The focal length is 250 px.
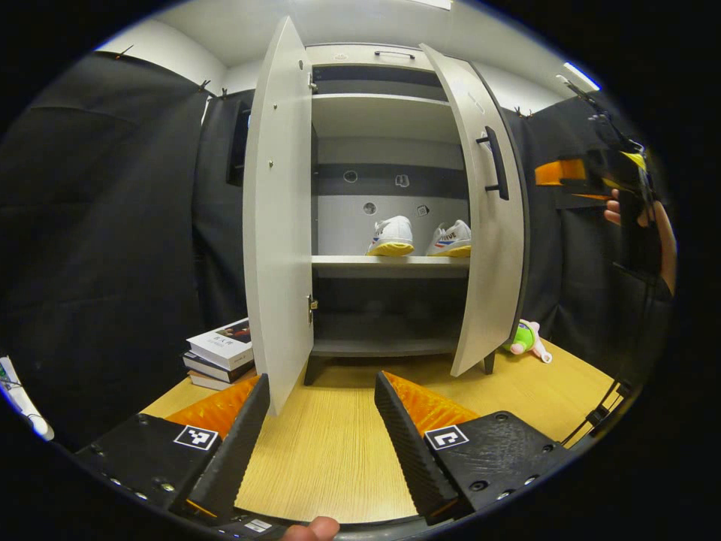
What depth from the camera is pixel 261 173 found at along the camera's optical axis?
0.209 meters

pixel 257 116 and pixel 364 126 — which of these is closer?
pixel 257 116

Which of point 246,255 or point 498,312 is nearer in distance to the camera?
point 246,255

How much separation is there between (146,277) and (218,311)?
0.364m

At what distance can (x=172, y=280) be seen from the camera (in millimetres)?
675

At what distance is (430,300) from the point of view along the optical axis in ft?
2.333

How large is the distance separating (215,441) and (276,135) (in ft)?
1.060

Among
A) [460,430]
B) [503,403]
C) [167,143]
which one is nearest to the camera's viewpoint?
[460,430]

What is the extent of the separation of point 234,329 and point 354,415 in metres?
0.426

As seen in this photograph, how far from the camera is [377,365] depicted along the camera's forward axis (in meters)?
0.566

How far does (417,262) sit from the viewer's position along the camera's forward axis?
0.452 m

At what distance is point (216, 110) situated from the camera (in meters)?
0.735

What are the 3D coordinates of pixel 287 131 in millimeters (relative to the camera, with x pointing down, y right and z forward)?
(-225, -96, 275)

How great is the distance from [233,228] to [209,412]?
34.00 inches

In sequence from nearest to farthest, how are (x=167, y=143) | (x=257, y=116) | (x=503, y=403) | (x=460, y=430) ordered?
(x=460, y=430) → (x=257, y=116) → (x=503, y=403) → (x=167, y=143)

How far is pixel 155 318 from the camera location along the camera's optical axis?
599 mm

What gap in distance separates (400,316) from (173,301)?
2.604 ft

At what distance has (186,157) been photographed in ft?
2.173

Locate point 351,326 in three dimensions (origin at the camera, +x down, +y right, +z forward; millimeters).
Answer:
(154, -19, 570)

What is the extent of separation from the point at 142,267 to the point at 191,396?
20.21 inches

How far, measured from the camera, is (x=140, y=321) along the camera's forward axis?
0.536m

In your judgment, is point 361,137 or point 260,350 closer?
point 260,350

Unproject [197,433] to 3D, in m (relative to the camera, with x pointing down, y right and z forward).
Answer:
(0.072, -0.059, 0.054)
